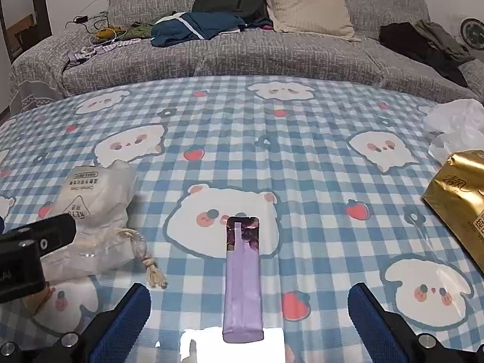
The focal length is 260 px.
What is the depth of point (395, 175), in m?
0.268
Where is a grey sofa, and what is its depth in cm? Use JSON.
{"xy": [245, 51], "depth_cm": 72.6}
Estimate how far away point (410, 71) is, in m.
0.758
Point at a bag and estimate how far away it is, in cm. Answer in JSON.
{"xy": [96, 213], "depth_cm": 17.7}
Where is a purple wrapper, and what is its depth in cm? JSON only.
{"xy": [243, 279], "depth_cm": 18.2}
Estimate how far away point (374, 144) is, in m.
0.303
